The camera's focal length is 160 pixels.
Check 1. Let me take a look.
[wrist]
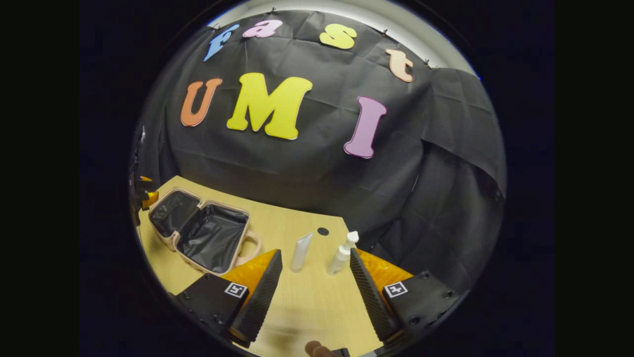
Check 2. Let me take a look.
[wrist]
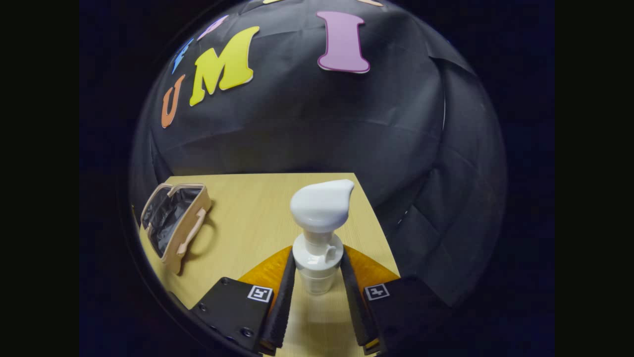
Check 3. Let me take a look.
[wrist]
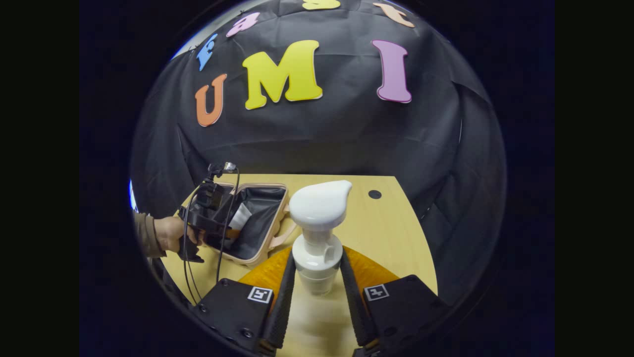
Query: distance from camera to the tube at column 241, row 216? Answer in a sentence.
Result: The camera is 510 mm from the tube at column 241, row 216.
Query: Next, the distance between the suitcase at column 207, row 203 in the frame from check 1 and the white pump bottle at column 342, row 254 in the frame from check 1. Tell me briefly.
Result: About 574 mm.
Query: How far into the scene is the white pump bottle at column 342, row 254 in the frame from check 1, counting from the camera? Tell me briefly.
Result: Approximately 445 mm.
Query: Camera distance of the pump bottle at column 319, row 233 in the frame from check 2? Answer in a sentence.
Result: The camera is 95 mm from the pump bottle at column 319, row 233 in the frame from check 2.
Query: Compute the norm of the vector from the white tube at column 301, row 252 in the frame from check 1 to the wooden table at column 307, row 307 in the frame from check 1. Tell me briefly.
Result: My estimate is 198 mm.
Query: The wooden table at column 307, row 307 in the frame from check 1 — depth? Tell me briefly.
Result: Depth: 355 mm.
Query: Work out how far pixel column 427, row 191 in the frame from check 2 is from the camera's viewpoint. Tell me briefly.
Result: It's 661 mm away.
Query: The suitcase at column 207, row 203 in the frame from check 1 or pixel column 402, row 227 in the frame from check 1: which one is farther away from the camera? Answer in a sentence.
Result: I think pixel column 402, row 227 in the frame from check 1.
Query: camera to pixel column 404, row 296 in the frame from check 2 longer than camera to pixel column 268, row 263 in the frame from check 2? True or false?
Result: false
